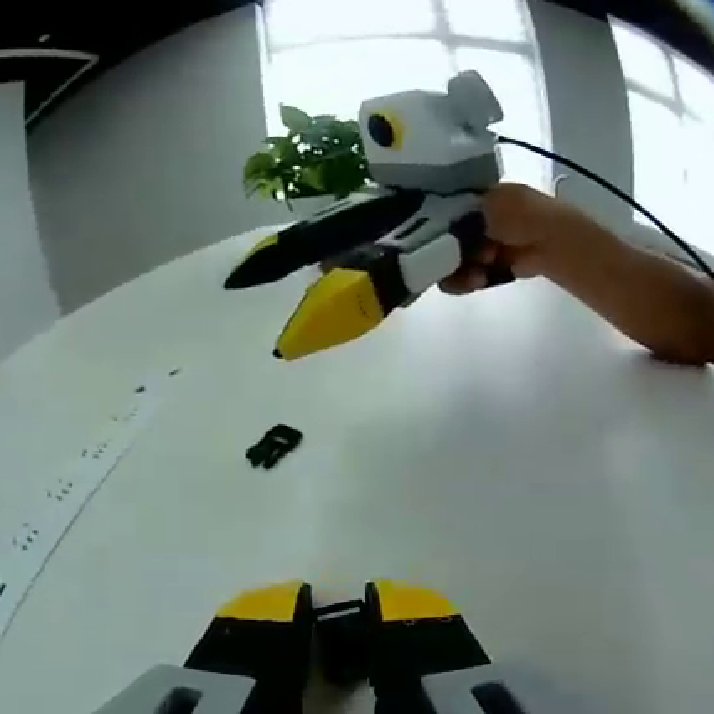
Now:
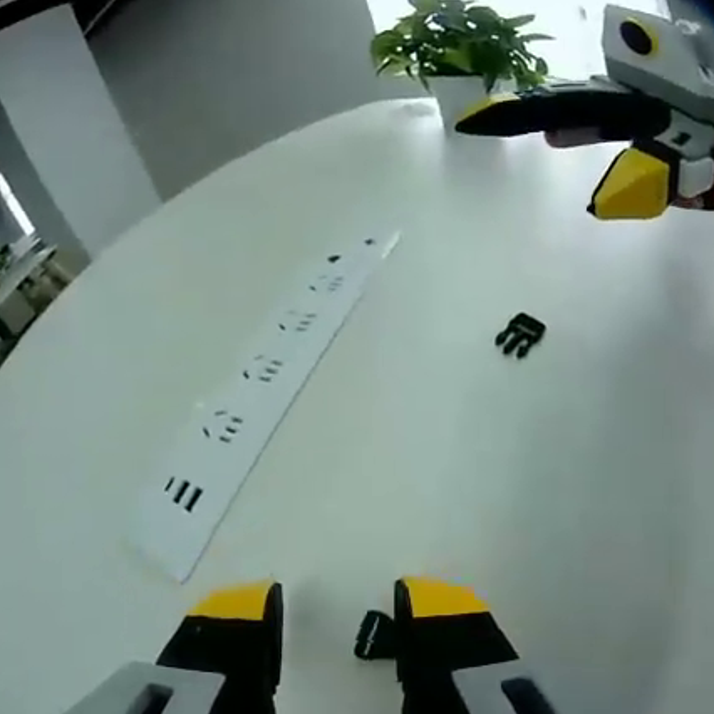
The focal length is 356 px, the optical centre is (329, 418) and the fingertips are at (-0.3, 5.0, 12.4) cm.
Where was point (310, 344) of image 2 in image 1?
[98, 469]
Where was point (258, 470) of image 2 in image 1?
[46, 572]
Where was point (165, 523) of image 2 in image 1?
out of view
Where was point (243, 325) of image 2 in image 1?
[59, 453]
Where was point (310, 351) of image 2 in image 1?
[96, 475]
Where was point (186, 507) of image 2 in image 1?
out of view
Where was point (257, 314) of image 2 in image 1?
[71, 442]
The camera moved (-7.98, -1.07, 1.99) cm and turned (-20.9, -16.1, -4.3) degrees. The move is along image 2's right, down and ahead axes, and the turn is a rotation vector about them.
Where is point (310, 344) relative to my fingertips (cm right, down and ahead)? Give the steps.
Match in image 1: (98, 469)
Lens distortion: too large to triangulate
Depth ~ 20.8 cm
Right of the camera = (x - centre x) * depth / focal length = (310 - 329) * 20.8 / 356 = -1.1 cm
Down from the camera = (y - centre y) * depth / focal length = (344 - 418) * 20.8 / 356 = -4.3 cm
From the fingertips = (right, down, depth) - fingertips = (-1.1, -4.3, 20.8) - (-0.3, 5.0, 12.4) = (-0.8, -9.3, 8.4) cm
Would the fingertips close on that exact spot? no
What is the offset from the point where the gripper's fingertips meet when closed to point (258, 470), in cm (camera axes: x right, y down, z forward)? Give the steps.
Match in image 1: (46, 572)
Lens distortion: too large to triangulate
Depth ~ 16.8 cm
Right of the camera = (x - centre x) * depth / focal length = (258 - 329) * 16.8 / 356 = -3.4 cm
Down from the camera = (y - centre y) * depth / focal length = (470 - 418) * 16.8 / 356 = 2.5 cm
From the fingertips = (right, down, depth) - fingertips = (-3.4, 2.5, 16.8) - (-0.3, 5.0, 12.4) = (-3.1, -2.5, 4.4) cm
Would the fingertips close on that exact spot? no
